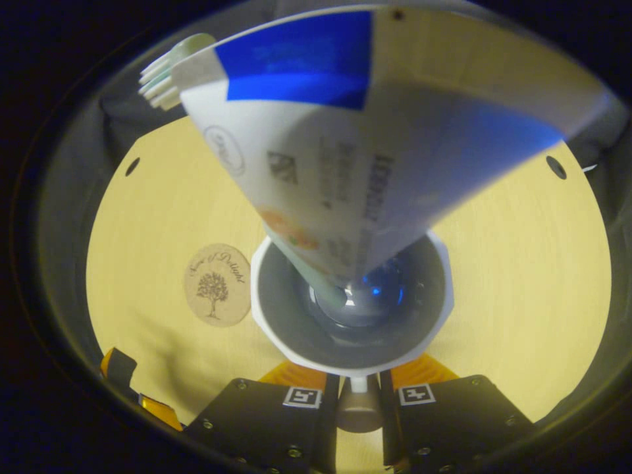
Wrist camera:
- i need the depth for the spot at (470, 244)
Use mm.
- The camera sees the spot at (470, 244) at a depth of 157 millimeters.
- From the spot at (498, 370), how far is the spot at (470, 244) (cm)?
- The Euclidean distance from the spot at (498, 370) to the spot at (470, 244) measures 16.0 centimeters.
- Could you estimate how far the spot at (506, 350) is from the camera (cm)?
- The spot at (506, 350) appears at a camera distance of 11.4 centimeters.
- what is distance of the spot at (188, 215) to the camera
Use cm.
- The spot at (188, 215) lies at roughly 22.2 centimeters from the camera.
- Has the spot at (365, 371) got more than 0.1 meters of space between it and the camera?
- nope
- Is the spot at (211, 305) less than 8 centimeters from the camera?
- nope
